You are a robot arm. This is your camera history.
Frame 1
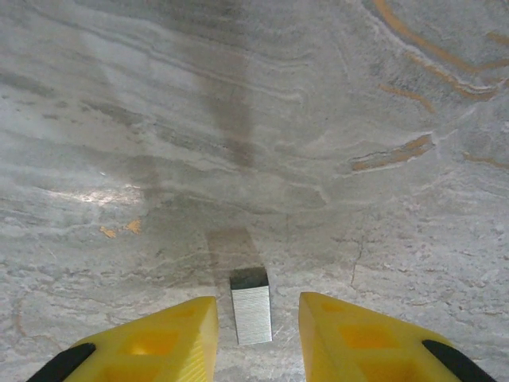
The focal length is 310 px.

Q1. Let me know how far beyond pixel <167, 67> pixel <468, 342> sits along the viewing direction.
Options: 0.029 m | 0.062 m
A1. 0.062 m

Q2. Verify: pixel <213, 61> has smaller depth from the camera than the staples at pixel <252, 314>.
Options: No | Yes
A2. Yes

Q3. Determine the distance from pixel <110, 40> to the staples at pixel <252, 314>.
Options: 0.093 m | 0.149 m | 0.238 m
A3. 0.093 m

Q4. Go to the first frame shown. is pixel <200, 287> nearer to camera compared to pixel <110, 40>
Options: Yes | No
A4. No

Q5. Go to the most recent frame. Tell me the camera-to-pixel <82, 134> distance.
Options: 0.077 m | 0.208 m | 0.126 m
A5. 0.077 m

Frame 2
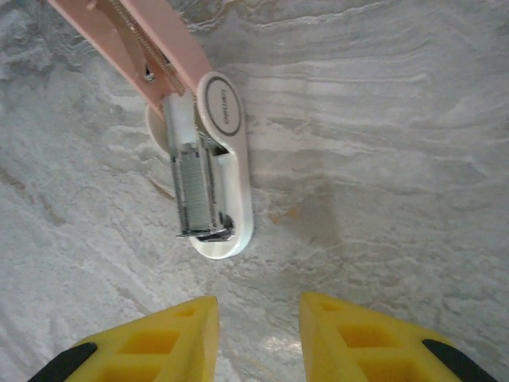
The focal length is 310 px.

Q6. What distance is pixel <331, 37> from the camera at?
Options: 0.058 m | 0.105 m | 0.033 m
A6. 0.105 m

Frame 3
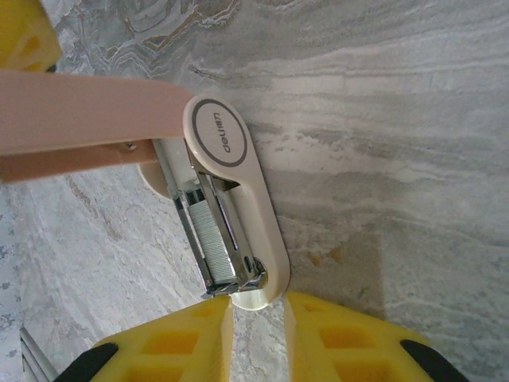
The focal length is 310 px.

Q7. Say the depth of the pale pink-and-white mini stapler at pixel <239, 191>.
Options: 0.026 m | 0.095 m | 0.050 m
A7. 0.095 m

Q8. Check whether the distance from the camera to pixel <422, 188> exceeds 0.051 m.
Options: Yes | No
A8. Yes

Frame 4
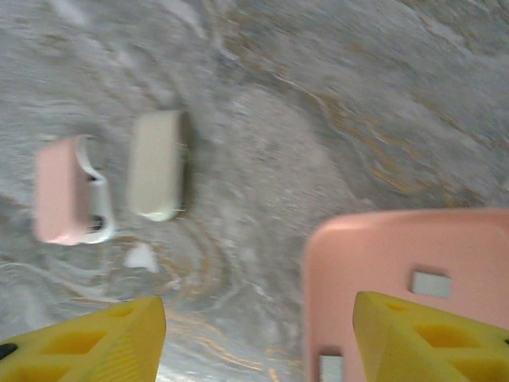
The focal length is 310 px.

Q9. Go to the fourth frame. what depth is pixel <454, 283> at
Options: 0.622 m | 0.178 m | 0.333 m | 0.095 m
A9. 0.178 m

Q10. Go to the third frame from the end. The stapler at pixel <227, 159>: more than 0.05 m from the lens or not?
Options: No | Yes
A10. Yes

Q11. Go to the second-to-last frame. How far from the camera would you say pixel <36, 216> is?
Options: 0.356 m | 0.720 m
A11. 0.356 m

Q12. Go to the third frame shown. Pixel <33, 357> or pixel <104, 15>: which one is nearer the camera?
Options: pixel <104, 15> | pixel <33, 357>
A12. pixel <104, 15>

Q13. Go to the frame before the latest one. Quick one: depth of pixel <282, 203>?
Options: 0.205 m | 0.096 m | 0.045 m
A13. 0.096 m

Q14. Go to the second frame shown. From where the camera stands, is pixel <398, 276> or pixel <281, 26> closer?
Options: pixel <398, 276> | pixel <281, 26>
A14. pixel <398, 276>

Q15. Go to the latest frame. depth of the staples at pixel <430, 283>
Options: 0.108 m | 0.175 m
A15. 0.175 m

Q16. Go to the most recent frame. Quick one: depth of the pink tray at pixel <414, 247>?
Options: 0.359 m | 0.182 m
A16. 0.182 m

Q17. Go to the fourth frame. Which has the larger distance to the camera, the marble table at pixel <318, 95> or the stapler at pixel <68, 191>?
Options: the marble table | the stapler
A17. the marble table

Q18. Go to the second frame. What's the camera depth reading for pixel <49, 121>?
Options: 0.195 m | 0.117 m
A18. 0.195 m

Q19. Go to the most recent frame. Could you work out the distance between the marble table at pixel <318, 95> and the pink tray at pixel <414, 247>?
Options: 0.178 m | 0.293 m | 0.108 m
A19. 0.108 m

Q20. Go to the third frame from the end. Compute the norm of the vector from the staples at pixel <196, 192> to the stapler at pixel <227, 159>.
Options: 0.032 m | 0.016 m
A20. 0.016 m

